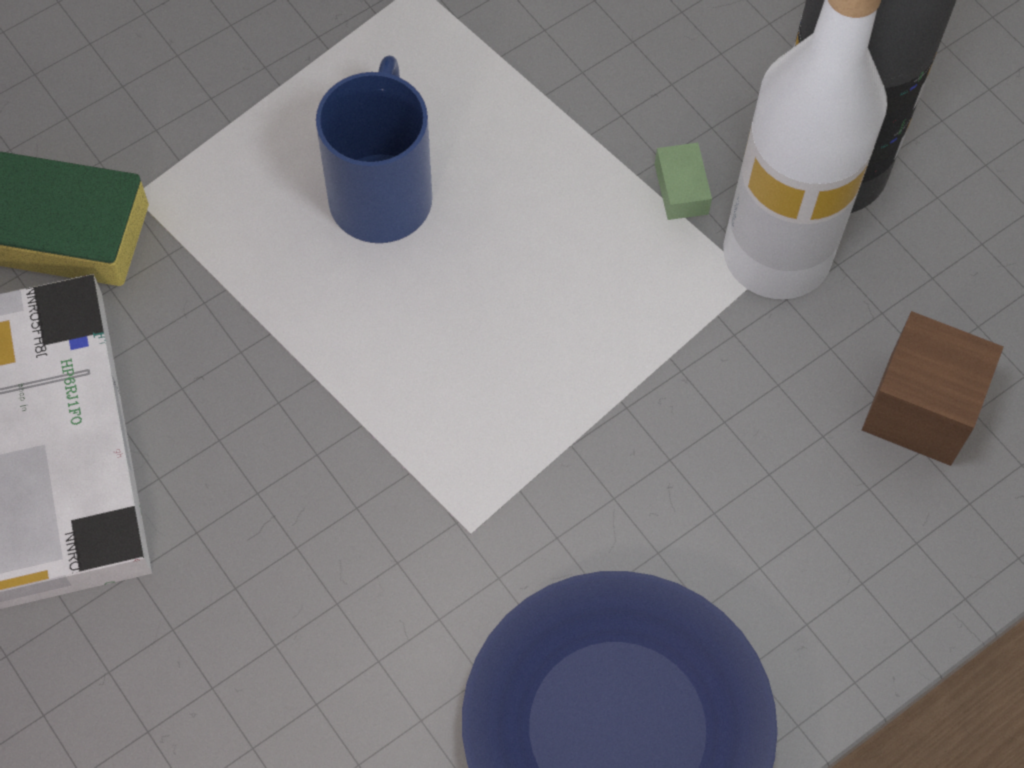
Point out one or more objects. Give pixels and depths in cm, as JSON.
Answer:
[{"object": "block", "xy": [683, 181], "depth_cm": 123.2}]

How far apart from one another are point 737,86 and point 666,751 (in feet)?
1.622

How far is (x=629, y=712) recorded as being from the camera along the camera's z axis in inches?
42.98

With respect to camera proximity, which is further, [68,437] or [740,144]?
[740,144]

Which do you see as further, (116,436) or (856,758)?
(856,758)

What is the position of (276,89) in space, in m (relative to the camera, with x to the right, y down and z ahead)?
(-0.171, -0.213, 1.286)

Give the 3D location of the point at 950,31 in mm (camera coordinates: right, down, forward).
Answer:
(325, -262, 1318)

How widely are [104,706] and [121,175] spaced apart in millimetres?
360

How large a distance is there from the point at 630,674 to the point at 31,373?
433 mm

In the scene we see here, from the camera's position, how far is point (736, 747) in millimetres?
1075

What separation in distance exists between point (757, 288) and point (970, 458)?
18.1 cm

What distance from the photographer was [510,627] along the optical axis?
1.099 metres

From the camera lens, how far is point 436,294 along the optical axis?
3.989ft

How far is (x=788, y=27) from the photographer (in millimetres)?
1318

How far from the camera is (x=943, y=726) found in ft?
5.661

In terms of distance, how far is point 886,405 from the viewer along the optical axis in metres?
1.135

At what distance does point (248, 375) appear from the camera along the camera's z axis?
1.191 meters

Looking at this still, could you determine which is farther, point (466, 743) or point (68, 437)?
point (68, 437)
